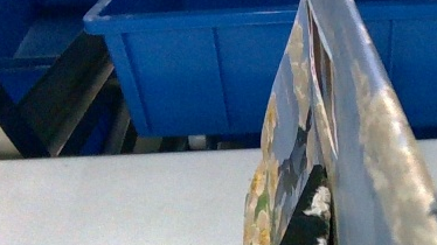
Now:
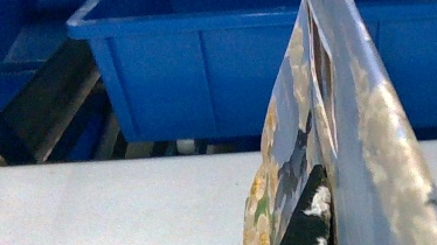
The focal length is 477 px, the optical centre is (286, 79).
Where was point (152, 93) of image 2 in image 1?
[165, 89]
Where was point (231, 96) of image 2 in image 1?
[243, 93]
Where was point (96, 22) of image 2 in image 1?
[111, 18]
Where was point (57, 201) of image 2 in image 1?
[71, 194]
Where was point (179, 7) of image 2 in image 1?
[190, 5]
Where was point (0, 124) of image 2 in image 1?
[15, 117]
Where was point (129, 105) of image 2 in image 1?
[141, 101]
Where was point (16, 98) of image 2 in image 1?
[30, 93]
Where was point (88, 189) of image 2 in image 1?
[101, 183]
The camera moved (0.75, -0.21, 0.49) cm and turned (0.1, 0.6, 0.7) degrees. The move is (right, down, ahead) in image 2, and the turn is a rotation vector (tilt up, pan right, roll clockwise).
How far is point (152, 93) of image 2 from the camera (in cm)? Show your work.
In image 1: (165, 89)
Lens distortion: small
Corrected for the turn = (165, 89) rotated by (-0.1, -0.6, -0.7) degrees = (160, 91)
Shift in x = 160 - 152 = 8 px, too small to triangulate
Depth by eye ~ 53.6 cm
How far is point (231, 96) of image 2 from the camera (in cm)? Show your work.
In image 1: (243, 93)
Lens distortion: small
Corrected for the turn = (243, 93) rotated by (-0.1, -0.6, -0.7) degrees = (238, 94)
Shift in x = 238 - 231 = 7 px, too small to triangulate
Depth by eye ~ 53.8 cm
